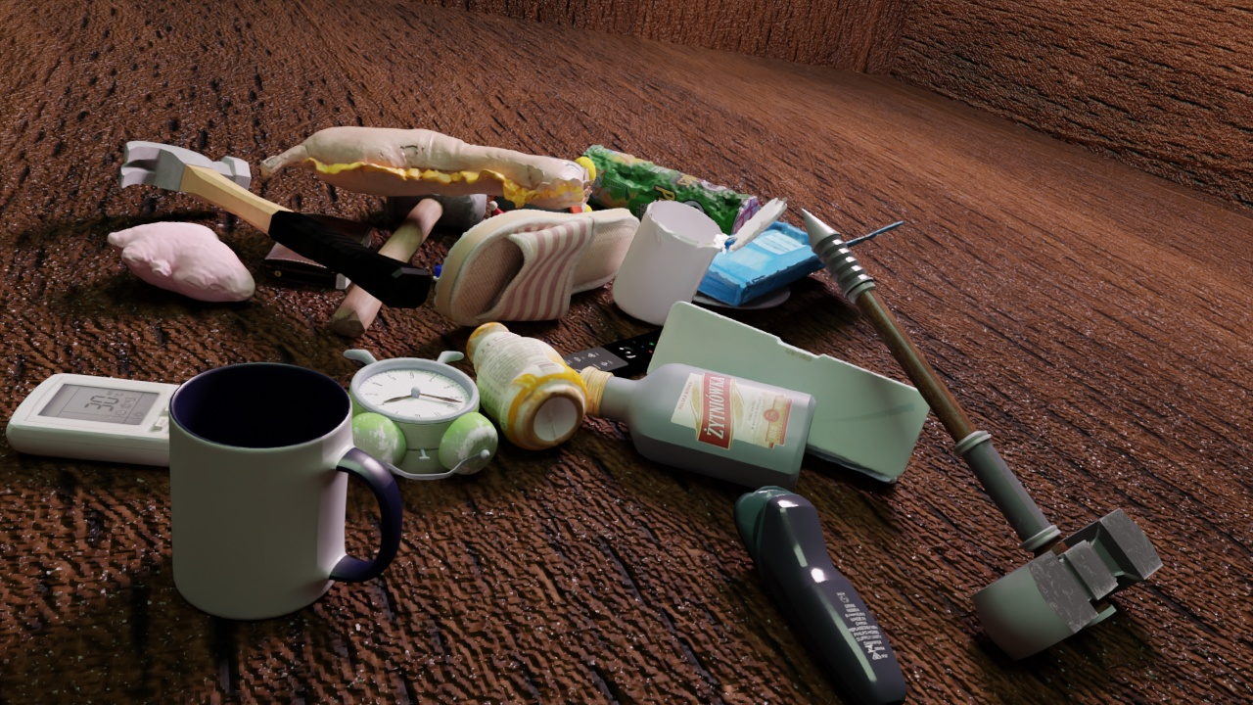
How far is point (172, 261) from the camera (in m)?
0.667
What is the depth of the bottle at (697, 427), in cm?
61.9
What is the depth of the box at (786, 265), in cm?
93.7
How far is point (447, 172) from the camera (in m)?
0.780
